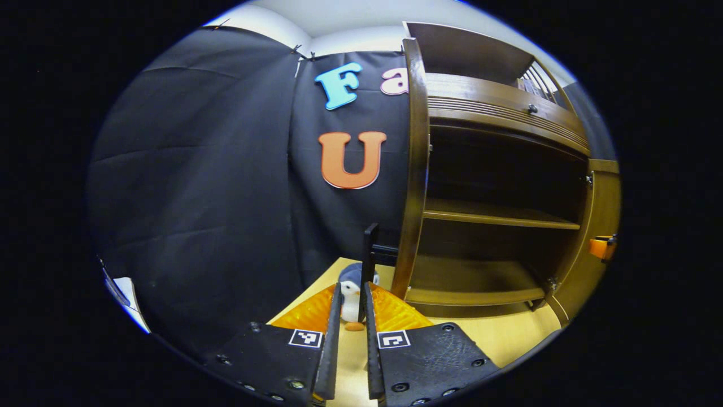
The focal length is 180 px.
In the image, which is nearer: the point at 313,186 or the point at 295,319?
the point at 295,319

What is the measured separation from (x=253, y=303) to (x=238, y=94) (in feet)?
3.42

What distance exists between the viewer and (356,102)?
77.0 centimetres

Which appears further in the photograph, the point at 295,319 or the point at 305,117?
the point at 305,117

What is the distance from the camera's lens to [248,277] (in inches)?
24.62

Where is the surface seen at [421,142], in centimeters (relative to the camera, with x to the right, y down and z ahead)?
(10.5, -12.5, 27.9)

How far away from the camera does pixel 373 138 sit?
31.09 inches

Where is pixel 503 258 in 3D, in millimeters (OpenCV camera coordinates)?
(667, 275, 611)

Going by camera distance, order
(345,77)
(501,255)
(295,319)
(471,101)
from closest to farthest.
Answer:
(295,319) → (471,101) → (501,255) → (345,77)

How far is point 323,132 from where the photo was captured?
0.82 m

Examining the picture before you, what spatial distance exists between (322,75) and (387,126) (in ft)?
1.74

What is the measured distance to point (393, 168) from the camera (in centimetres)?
80.9

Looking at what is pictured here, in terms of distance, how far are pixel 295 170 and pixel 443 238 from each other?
2.516ft

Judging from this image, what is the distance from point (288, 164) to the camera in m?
0.83

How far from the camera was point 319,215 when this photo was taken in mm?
911

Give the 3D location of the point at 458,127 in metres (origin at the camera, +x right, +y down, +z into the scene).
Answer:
(0.209, -0.190, 0.308)

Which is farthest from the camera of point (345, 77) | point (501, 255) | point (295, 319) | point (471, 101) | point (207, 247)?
point (345, 77)

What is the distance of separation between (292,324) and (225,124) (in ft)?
2.37

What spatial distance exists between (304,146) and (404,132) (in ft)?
1.59

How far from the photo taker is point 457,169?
58.7 cm

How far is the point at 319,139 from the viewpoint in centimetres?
82.0

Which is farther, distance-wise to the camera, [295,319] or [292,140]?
[292,140]

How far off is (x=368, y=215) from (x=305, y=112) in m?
0.68
